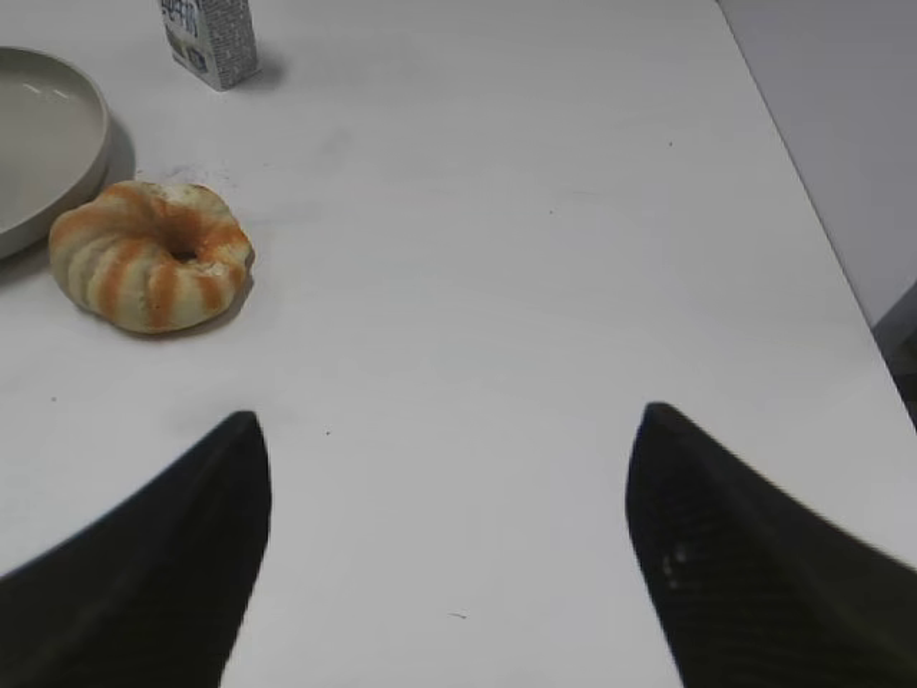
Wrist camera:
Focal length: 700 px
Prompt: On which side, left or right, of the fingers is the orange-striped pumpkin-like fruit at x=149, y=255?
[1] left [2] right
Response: 1

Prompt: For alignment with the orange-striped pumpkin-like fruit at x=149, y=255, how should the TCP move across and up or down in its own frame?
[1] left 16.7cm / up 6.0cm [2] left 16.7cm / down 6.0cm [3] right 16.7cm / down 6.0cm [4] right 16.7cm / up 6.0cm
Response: 2

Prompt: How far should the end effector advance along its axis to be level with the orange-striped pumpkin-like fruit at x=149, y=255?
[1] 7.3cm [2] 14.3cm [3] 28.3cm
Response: 3

